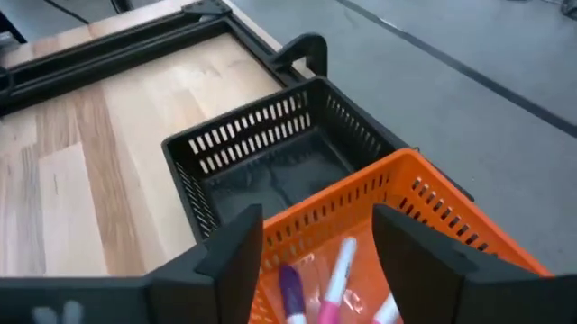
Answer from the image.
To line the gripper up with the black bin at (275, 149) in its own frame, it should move 0.025 m to the left and 0.033 m down.
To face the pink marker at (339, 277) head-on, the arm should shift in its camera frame down.
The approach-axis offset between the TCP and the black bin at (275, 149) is 0.178 m.
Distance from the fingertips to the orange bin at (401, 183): 0.134 m.
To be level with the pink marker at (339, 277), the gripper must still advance 0.065 m.
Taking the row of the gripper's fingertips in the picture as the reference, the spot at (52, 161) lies above it.
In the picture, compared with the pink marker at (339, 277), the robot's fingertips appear higher.
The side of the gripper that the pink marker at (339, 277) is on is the right.
